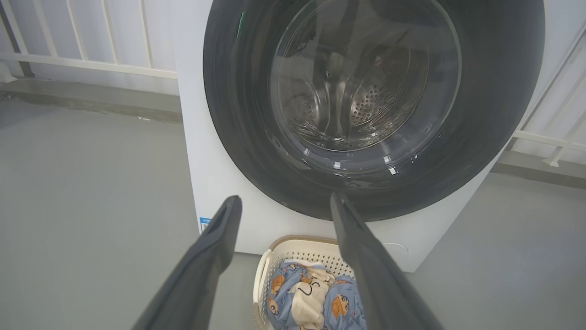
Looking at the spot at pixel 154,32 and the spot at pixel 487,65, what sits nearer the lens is the spot at pixel 487,65.
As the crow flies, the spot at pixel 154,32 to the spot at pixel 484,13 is 118.2 cm.
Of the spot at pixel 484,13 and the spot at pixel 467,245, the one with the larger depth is the spot at pixel 467,245.
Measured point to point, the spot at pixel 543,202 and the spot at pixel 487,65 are 123.7 cm apart.
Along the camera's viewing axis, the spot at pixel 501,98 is 31.3 cm out.
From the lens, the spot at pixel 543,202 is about 103.1 cm away.
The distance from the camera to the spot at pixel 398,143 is 43.5 cm.
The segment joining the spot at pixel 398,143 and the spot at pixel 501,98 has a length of 16.5 cm.
